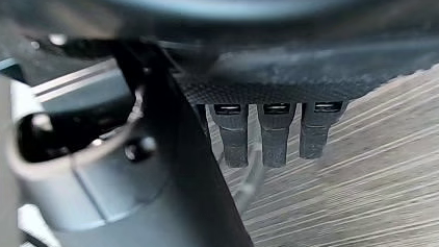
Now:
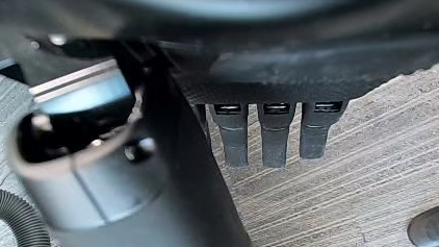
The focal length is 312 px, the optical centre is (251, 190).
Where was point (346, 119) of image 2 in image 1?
out of view
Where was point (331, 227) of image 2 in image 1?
[433, 224]
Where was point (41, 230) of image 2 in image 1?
hidden
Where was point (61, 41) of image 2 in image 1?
on the gripper
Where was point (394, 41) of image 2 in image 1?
on the gripper
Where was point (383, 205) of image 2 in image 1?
out of view
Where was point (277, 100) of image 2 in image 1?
on the gripper
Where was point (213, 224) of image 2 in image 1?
on the gripper
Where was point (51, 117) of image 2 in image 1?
on the gripper
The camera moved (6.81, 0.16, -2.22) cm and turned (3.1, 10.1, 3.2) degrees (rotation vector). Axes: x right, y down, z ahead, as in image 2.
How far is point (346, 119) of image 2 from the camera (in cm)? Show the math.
In image 1: out of view, so can't triangulate
Depth: about 63.8 cm
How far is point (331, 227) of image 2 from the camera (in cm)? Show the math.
In image 1: (433, 224)
Lens distortion: small
Without the rotation = (433, 224) rotated by (-3.1, -10.1, -3.2) degrees = (368, 230)
Parallax in x = 368 - 331 = 37 px
Pixels from centre = 368 - 251 = 117 px
Depth = (focal length * move right - pixels from centre * move ahead) / parallax = (312 * 6.81 - 117 * (-2.22)) / 37 = (2124.72 - (-259.74)) / 37 = 2384.46 / 37 = 64.4 cm
